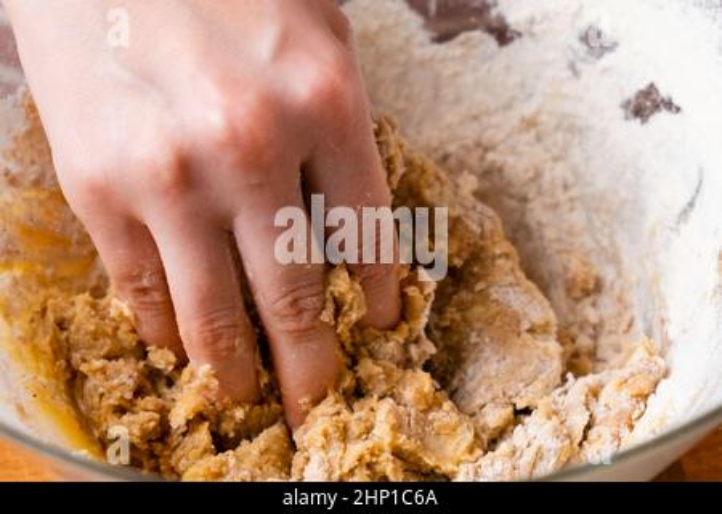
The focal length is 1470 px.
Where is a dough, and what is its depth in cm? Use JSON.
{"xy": [387, 384], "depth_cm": 40.8}
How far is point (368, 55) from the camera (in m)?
0.483
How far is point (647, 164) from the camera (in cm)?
45.3
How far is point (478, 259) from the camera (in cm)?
45.1
